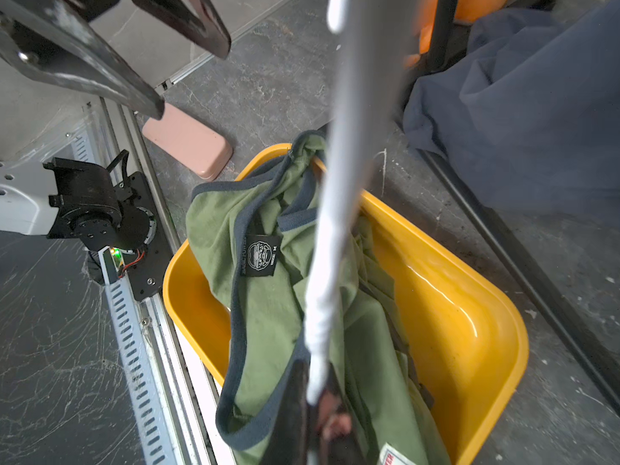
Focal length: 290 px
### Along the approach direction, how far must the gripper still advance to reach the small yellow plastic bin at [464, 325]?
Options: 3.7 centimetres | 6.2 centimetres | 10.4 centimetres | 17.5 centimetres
17.5 centimetres

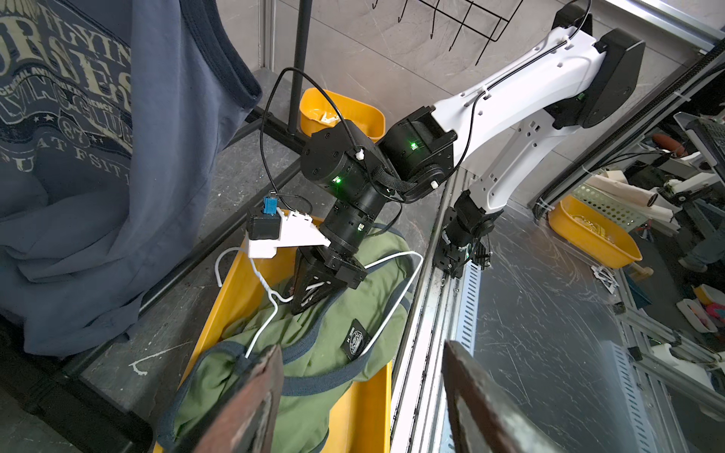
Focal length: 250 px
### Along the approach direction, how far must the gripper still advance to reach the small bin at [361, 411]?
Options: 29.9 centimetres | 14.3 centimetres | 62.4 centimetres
14.3 centimetres

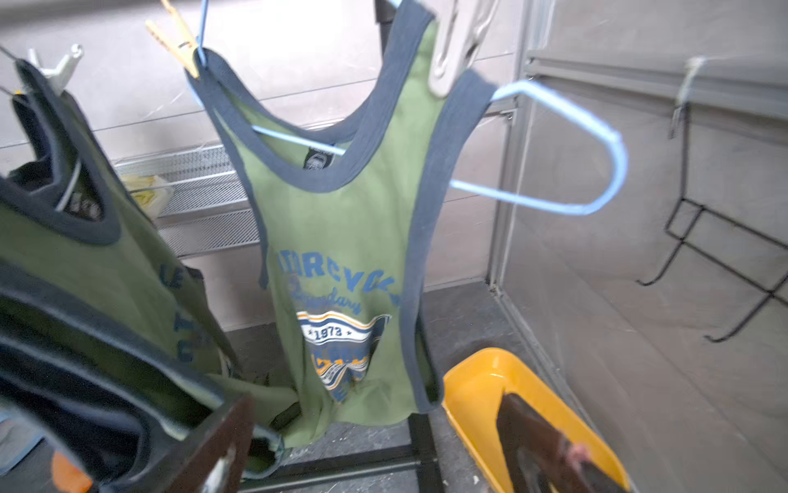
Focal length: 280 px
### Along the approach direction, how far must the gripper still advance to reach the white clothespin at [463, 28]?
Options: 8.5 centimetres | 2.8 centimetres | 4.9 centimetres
8.5 centimetres

